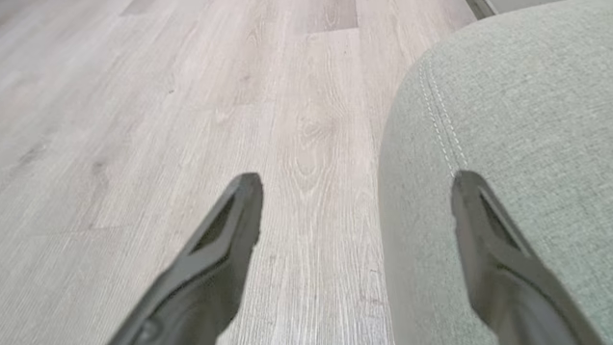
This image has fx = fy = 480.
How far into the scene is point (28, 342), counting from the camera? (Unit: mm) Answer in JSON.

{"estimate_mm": 650}

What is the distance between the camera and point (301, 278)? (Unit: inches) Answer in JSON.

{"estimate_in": 25.0}

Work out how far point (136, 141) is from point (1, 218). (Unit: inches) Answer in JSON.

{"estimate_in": 9.5}

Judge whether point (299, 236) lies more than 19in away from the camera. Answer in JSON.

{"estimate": true}

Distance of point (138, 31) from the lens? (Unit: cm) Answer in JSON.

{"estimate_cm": 136.7}

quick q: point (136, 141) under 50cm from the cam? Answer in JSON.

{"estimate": false}

